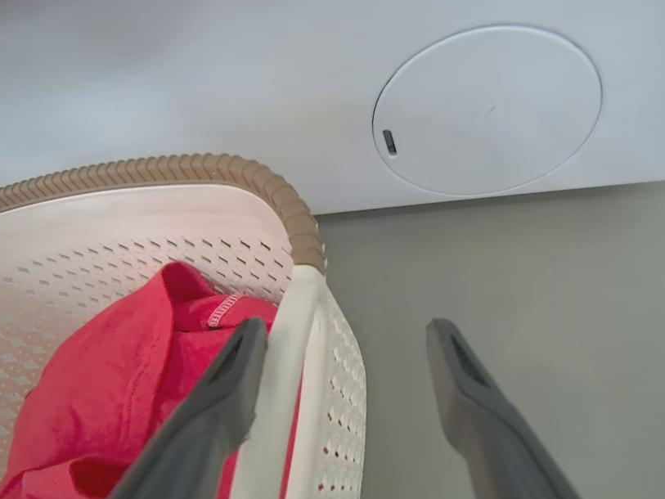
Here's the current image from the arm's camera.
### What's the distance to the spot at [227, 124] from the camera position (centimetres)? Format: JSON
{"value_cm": 21.8}

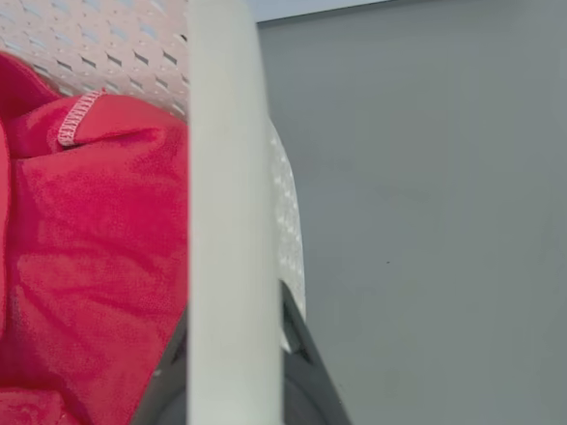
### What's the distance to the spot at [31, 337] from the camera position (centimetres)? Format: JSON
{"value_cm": 15.6}

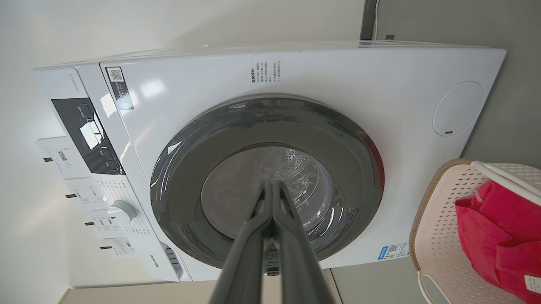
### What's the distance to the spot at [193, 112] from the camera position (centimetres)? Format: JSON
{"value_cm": 34.2}

